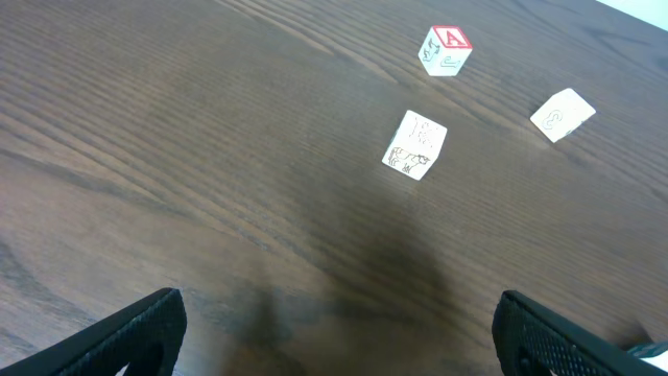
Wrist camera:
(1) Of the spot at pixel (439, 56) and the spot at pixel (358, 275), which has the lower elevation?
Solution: The spot at pixel (358, 275).
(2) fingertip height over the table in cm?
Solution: Around 9.1 cm.
